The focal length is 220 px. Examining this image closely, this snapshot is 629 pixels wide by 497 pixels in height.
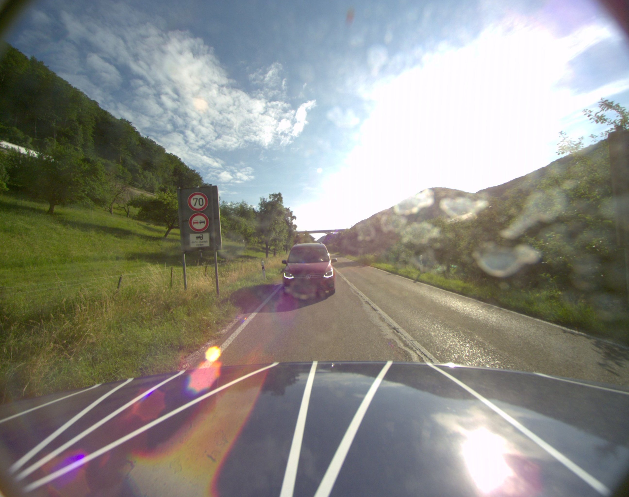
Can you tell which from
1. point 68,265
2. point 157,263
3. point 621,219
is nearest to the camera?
point 621,219

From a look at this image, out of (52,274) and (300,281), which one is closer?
(300,281)

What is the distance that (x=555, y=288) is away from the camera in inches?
211

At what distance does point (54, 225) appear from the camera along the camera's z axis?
18.7 meters

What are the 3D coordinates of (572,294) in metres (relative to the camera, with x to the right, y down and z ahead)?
(6.17, 1.06, 5.31)

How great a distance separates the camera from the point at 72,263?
12.6 m

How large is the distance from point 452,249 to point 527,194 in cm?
596

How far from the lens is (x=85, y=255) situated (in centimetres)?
1392

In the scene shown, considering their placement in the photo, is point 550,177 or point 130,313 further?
point 550,177

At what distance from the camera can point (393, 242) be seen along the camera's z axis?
26.5m

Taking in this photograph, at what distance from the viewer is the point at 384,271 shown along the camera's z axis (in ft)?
48.3

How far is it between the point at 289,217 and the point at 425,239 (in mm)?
33437

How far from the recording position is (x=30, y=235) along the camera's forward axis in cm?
1487

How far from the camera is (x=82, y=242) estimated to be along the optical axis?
16.8m

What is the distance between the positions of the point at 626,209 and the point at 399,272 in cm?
913

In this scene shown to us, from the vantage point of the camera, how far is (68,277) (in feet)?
35.4

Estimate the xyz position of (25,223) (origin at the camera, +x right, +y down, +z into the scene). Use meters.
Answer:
(-22.49, -2.14, 17.13)

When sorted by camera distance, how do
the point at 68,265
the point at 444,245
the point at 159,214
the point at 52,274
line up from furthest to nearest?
the point at 159,214 > the point at 444,245 > the point at 68,265 > the point at 52,274

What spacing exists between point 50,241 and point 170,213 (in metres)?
11.8

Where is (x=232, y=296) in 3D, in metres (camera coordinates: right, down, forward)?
(-2.66, 1.44, 7.04)

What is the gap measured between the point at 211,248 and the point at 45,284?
8.57m

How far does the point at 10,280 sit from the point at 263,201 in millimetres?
21351

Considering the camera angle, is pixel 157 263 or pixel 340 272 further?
pixel 157 263
